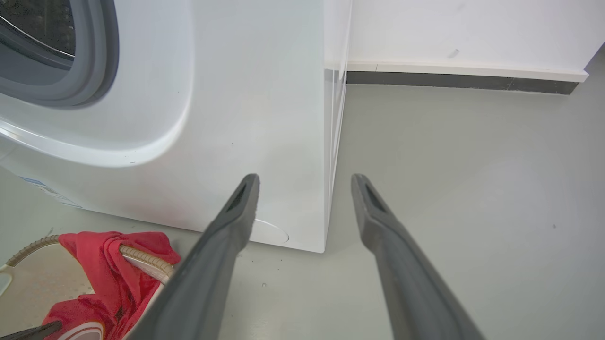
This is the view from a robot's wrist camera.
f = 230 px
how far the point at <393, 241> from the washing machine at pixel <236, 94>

About 0.142 m apart.

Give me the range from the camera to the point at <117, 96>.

Depth: 0.224 m.

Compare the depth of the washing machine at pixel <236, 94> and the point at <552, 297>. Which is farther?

It's the point at <552, 297>.

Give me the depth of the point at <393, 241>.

The camera is 0.076 m from the point at <393, 241>.

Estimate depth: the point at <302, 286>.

It's 0.405 m away.

